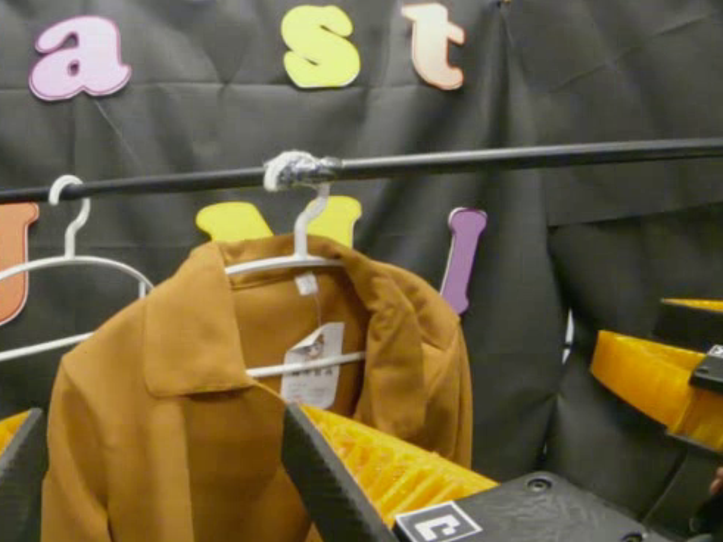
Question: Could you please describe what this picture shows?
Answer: A brown collared garment hangs on a white hanger from a dark rail, beside another white hanger, with colourful letters on a black fabric backdrop and black and yellow-orange gripper parts in the foreground.

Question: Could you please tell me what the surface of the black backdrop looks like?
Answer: It looks wrinkled, with visible creases and folds.

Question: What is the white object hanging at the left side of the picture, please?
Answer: It is a white clothes hanger.

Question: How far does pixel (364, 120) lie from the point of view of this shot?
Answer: Measured from the camera, pixel (364, 120) is 0.940 m away.

